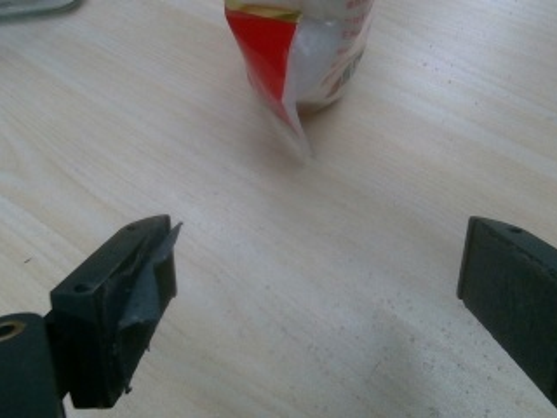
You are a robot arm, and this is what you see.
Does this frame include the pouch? Yes
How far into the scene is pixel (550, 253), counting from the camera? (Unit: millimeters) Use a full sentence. Pixel (550, 253) lies at roughly 73 mm from the camera.
